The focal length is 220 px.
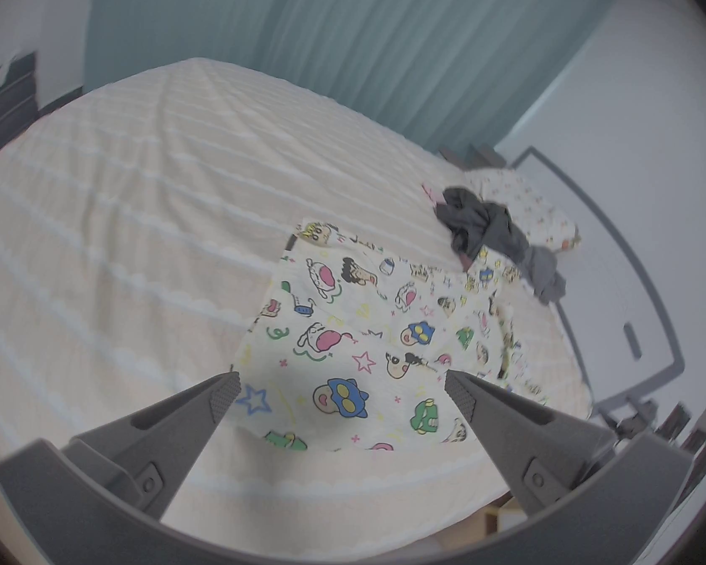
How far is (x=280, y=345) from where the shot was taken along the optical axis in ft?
0.65

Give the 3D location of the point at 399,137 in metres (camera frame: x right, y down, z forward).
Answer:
(0.247, -0.738, 0.971)

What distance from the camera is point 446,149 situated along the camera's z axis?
1.42 m

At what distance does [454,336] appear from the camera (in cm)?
34.4

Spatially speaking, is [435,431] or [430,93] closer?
[435,431]

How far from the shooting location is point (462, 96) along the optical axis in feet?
3.41

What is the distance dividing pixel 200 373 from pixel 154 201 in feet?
0.78

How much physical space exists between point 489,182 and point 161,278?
4.548 ft

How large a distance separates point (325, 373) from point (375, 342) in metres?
0.08

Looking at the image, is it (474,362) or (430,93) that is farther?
(430,93)

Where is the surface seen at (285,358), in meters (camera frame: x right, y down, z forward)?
(-0.063, 0.072, 0.193)

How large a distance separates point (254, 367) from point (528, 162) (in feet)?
5.68

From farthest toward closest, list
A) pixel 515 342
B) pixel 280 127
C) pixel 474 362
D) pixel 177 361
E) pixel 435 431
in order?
pixel 280 127 → pixel 515 342 → pixel 474 362 → pixel 435 431 → pixel 177 361

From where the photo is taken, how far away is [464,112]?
116.7cm

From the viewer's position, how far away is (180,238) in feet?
0.72

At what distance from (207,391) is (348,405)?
0.15 metres

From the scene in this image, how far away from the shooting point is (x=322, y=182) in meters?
0.42

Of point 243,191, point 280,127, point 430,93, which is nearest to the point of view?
point 243,191

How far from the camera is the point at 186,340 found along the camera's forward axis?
176 mm

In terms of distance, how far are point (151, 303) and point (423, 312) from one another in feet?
1.18

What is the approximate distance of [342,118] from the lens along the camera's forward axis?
29.19 inches

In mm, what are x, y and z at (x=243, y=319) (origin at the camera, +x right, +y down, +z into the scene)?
(-117, 41, 217)

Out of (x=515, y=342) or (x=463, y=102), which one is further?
(x=463, y=102)
